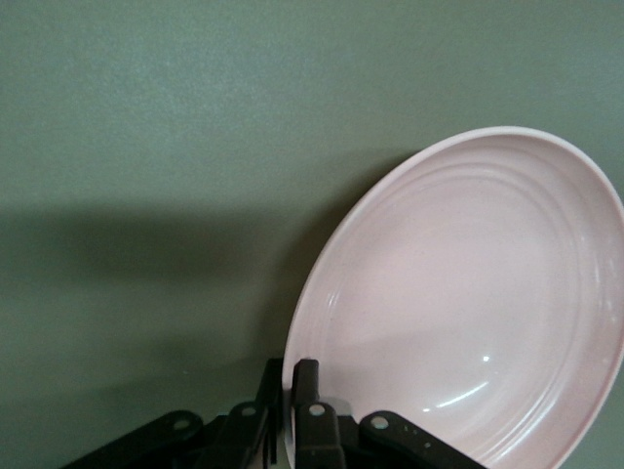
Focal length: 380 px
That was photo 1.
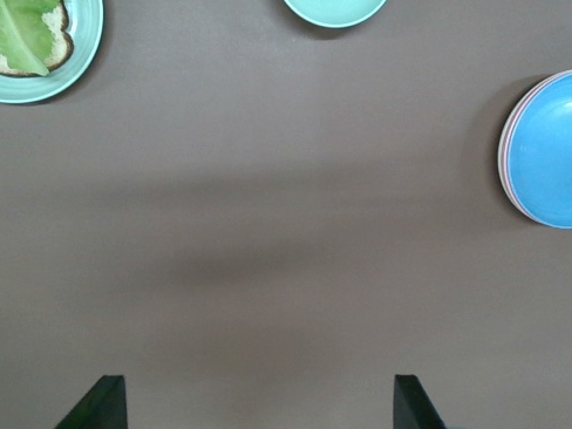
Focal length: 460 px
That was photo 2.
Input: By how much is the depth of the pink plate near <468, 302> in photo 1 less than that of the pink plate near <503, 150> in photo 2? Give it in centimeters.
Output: 38.2
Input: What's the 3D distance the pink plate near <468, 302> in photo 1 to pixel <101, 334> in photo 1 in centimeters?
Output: 15.7
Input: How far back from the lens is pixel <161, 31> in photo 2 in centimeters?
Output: 50.0
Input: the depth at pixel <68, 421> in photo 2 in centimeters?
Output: 12.0
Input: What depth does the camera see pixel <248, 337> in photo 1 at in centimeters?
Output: 15.7
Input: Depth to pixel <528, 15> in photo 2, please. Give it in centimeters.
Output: 54.0
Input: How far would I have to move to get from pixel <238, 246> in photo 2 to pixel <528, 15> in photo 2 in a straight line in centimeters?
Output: 45.0
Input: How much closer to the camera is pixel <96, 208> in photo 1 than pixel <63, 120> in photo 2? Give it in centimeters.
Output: 38.0
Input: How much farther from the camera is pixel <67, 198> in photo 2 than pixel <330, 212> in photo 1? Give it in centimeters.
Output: 37.4
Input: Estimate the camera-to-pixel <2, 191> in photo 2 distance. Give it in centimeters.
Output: 52.3
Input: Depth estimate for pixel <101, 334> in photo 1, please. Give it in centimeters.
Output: 13.9
